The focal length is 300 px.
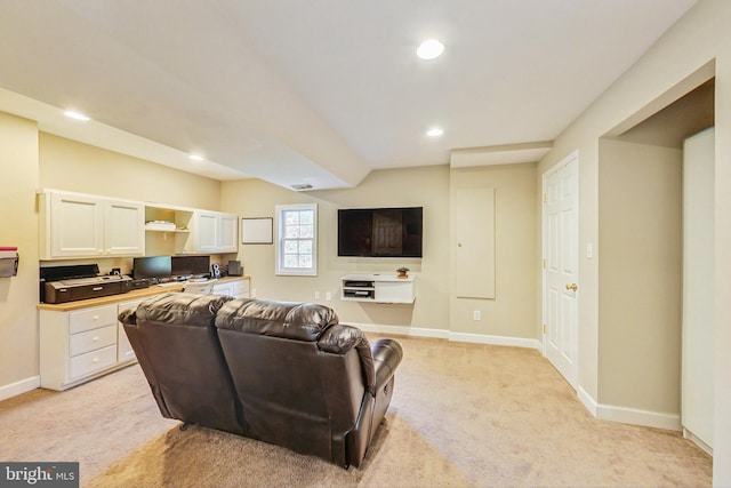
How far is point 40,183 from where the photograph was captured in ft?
9.92

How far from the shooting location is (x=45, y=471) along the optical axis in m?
1.75

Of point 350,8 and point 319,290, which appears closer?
point 350,8

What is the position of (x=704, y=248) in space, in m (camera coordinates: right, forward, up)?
(2.22, 1.94, -0.03)

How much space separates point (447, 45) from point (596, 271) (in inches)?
78.8

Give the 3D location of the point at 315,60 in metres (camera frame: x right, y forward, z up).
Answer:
(-0.31, 1.86, 1.16)

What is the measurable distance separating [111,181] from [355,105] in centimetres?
331

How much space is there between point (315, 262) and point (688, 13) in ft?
14.6

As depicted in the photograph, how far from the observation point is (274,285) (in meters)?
5.14

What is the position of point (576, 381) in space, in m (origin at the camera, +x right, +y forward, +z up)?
(1.90, 2.66, -1.24)

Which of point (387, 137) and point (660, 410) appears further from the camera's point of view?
point (387, 137)

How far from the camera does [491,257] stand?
3967mm

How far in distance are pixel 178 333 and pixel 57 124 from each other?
2.79 metres

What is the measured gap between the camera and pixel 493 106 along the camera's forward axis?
2.51 meters

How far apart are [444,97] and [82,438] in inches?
142

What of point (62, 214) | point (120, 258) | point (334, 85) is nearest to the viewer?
point (334, 85)

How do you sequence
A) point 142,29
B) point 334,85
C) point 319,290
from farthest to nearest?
point 319,290 → point 334,85 → point 142,29

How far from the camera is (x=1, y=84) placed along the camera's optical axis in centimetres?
159

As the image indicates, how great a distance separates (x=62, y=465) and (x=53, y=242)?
6.93 ft

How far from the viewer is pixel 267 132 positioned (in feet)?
7.45

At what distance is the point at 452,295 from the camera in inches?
162

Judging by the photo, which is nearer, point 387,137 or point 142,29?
point 142,29

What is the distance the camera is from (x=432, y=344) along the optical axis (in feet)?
13.2
